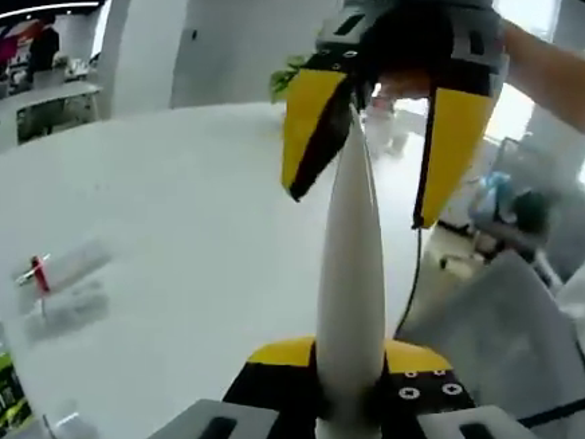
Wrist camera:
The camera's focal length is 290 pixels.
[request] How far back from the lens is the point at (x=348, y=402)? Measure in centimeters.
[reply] 7.5 centimeters
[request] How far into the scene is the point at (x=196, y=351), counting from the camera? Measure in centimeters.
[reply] 25.5 centimeters
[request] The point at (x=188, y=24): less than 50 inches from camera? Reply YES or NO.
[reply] NO
